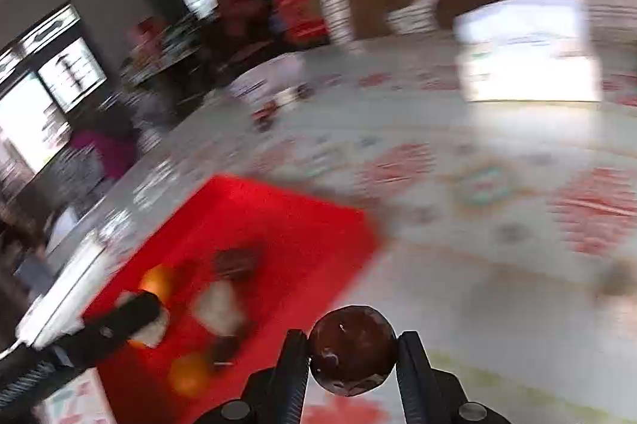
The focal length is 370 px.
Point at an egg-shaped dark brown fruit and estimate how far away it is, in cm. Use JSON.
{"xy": [352, 344], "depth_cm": 11.0}
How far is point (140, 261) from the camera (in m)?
0.351
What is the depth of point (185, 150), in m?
0.625
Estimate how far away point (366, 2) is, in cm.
80.5
